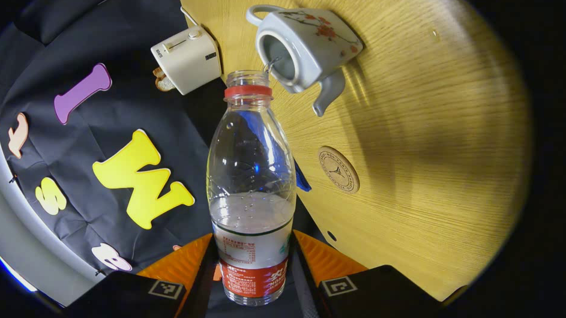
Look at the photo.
<question>Work out how far the spot at (122, 157) is from the camera's viewpoint. Tell me briefly.</question>
<answer>Approximately 47.6 cm.</answer>
<question>How far does the spot at (203, 66) lie from the point of view of this shot? Tell me briefly.</question>
<answer>It's roughly 38.8 cm from the lens.</answer>
<question>What's farther from the viewpoint: the spot at (190, 270) or the spot at (182, 119)? Tell me briefly.</question>
<answer>The spot at (182, 119) is more distant.</answer>
<question>From where the camera is, is the spot at (404, 138) the more distant one compared to the spot at (106, 228)? Yes or no?</question>
<answer>no</answer>
<question>How far away from the viewer does the spot at (144, 224) sit? Tell me briefly.</question>
<answer>53.0 cm, roughly.</answer>
<question>Judging from the image, how far is the spot at (404, 138) from the spot at (122, 157)? Tell me briefly.</question>
<answer>~72.0 cm</answer>
